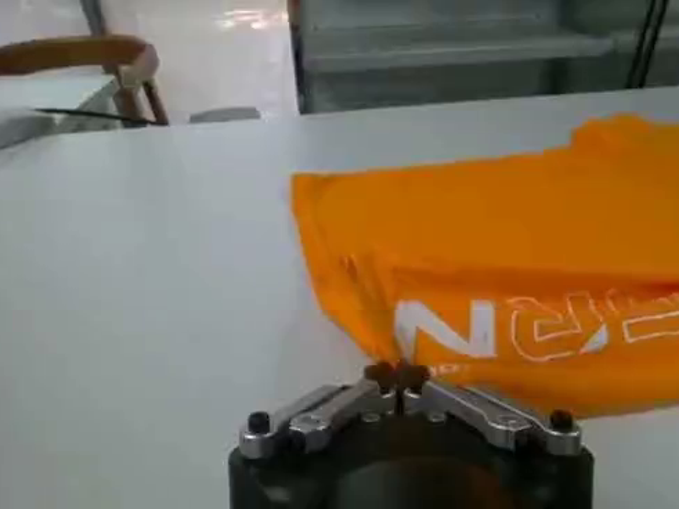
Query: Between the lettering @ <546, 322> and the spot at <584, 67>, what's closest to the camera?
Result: lettering @ <546, 322>
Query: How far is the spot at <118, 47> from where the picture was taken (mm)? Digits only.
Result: 1557
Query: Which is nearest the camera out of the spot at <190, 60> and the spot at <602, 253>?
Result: spot at <602, 253>
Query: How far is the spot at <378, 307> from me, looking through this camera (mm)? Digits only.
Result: 286
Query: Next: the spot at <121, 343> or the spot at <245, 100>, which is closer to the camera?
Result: spot at <121, 343>
